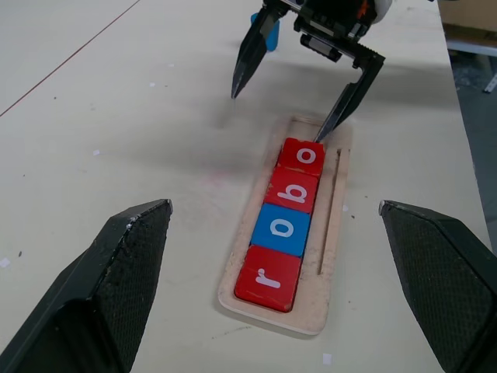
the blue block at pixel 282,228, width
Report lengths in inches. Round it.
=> ~1 in
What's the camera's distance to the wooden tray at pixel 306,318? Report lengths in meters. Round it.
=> ~0.15 m
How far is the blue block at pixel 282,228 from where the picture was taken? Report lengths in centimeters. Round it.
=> ~17 cm
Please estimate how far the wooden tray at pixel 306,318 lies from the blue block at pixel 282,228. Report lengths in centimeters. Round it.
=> ~5 cm
